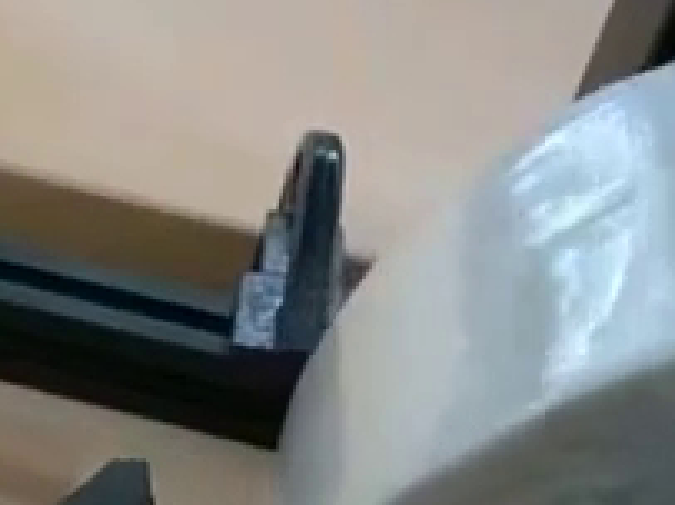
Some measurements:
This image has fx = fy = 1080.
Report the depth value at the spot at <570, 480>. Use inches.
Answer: 2.5 inches
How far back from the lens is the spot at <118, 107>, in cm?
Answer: 31.1 centimetres
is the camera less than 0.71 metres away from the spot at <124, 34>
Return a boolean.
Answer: true
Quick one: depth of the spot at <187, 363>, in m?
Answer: 0.204 metres
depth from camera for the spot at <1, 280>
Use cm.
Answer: 20.8 centimetres
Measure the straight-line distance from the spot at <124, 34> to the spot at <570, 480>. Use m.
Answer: 0.315 metres
